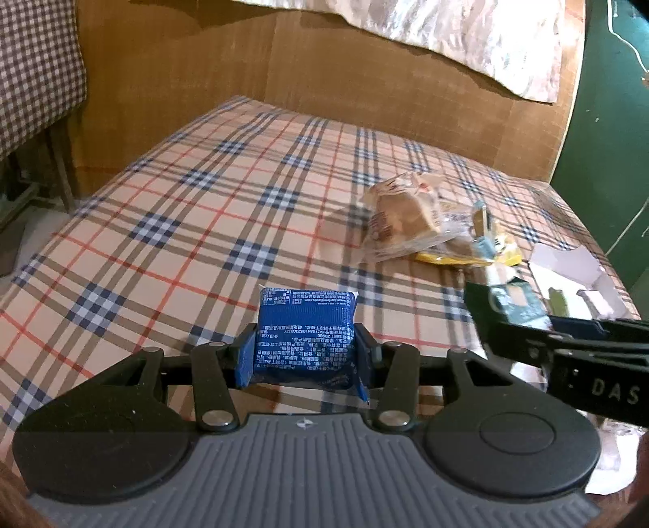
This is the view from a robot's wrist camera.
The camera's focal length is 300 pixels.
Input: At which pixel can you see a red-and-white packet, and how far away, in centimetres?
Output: not in frame
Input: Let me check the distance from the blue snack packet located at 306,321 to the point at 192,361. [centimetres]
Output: 5.9cm
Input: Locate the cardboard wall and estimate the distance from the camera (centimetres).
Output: 365,89, 69.8cm
